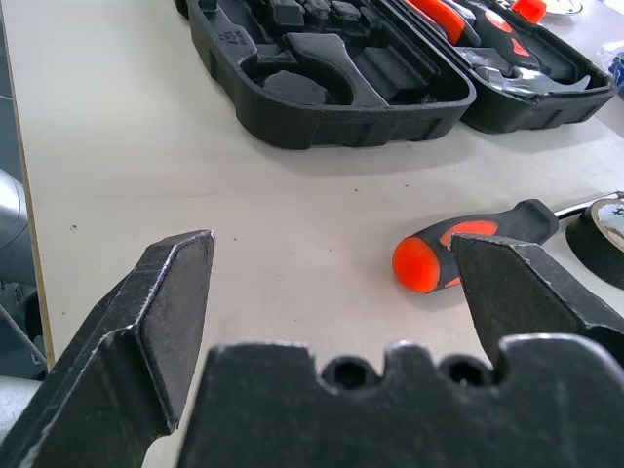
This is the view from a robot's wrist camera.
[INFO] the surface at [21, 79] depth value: 17.9 centimetres
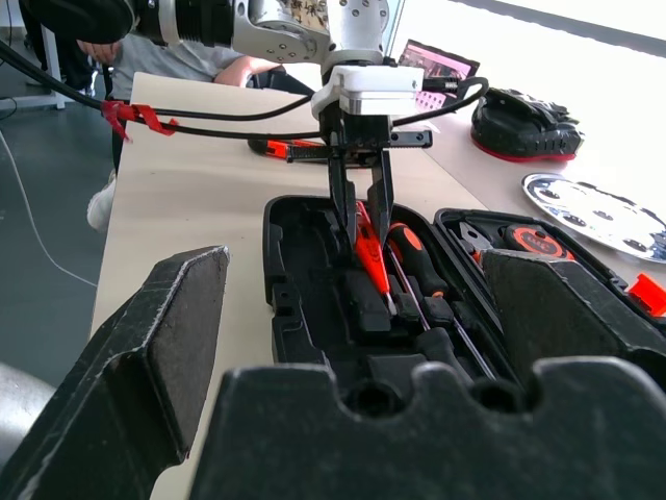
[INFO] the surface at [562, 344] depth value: 6.9 centimetres
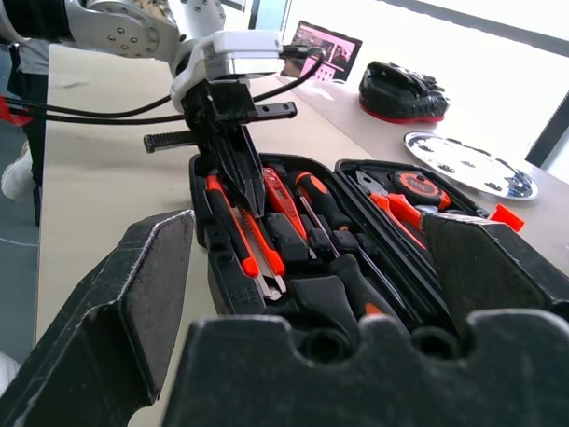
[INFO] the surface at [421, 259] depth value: 27.2 centimetres
